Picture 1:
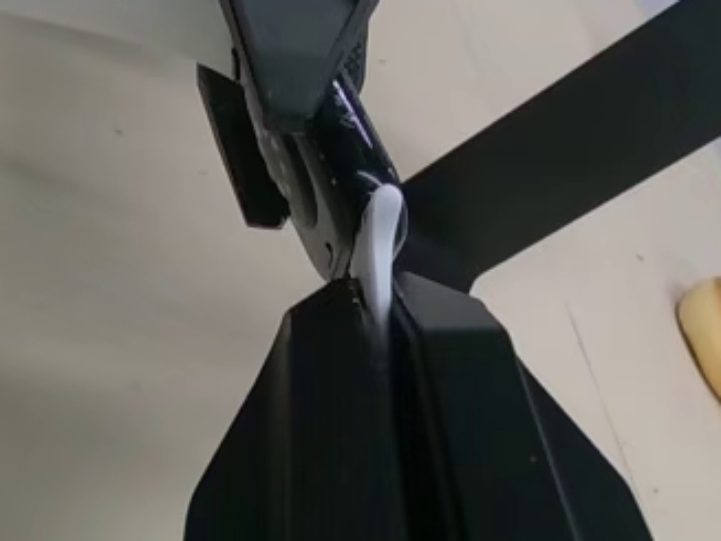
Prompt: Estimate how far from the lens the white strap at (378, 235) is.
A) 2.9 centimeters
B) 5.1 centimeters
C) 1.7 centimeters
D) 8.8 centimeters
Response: D) 8.8 centimeters

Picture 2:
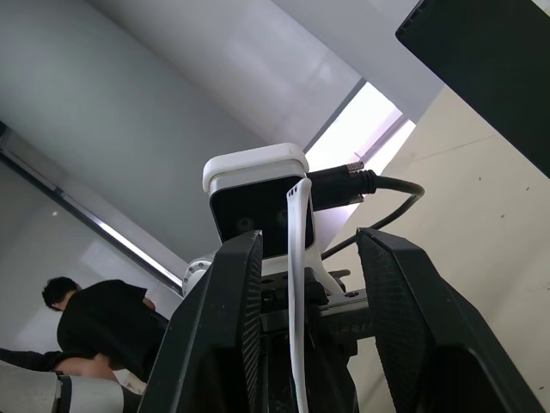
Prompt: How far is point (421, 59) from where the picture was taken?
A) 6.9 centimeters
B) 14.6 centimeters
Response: B) 14.6 centimeters

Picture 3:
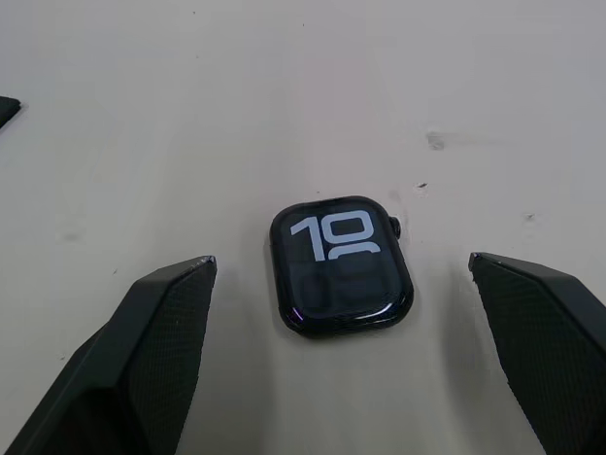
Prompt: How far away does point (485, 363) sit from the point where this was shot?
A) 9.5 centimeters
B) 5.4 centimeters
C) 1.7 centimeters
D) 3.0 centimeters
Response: A) 9.5 centimeters

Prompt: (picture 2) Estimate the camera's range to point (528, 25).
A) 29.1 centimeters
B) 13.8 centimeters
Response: B) 13.8 centimeters

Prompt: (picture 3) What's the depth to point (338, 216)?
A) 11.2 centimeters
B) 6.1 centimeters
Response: A) 11.2 centimeters

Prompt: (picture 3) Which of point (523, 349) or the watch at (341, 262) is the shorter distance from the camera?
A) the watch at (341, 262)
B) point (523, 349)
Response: B) point (523, 349)

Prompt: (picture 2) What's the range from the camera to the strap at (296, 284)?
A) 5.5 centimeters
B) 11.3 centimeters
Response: B) 11.3 centimeters

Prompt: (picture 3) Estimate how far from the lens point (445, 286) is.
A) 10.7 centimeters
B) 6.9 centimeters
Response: A) 10.7 centimeters

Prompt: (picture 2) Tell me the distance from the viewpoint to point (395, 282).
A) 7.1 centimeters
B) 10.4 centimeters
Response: A) 7.1 centimeters

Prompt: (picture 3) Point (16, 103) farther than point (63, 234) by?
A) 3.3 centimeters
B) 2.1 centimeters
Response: A) 3.3 centimeters

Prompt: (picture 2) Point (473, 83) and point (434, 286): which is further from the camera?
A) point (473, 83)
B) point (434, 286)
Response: A) point (473, 83)

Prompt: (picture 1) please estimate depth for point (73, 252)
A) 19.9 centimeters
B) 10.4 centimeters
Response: A) 19.9 centimeters

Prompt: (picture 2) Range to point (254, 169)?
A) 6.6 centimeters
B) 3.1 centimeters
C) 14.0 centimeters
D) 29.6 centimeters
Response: C) 14.0 centimeters

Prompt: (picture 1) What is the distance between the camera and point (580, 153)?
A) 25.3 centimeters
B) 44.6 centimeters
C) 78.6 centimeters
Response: A) 25.3 centimeters

